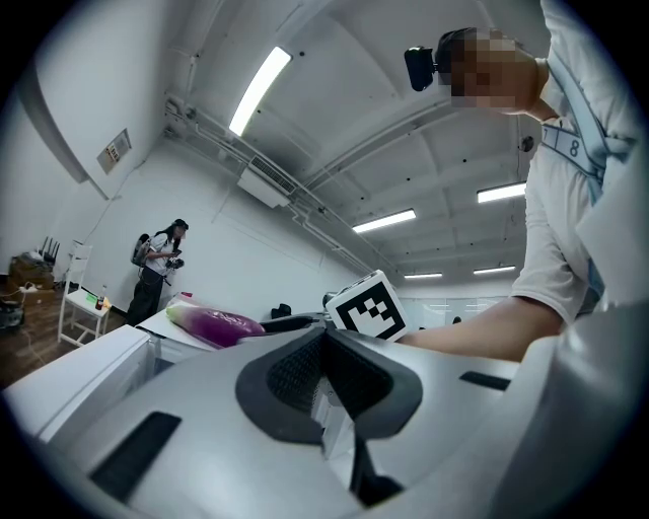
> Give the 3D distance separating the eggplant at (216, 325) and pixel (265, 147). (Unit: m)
3.30 m
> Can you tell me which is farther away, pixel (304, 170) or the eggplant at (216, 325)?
pixel (304, 170)
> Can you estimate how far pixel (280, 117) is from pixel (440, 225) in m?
4.37 m
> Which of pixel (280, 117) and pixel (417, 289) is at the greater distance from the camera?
pixel (417, 289)
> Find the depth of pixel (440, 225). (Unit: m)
3.50 m
